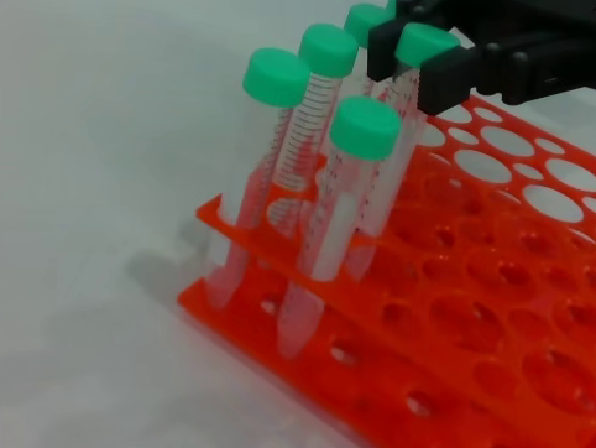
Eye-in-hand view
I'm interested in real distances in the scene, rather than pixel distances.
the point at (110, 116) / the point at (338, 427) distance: 21.3 cm
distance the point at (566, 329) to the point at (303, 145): 12.2 cm
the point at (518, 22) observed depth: 26.0 cm
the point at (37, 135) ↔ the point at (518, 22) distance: 23.5 cm
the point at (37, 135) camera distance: 37.4 cm
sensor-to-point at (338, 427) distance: 28.5 cm
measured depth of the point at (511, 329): 27.2 cm
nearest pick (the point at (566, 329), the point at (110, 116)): the point at (566, 329)
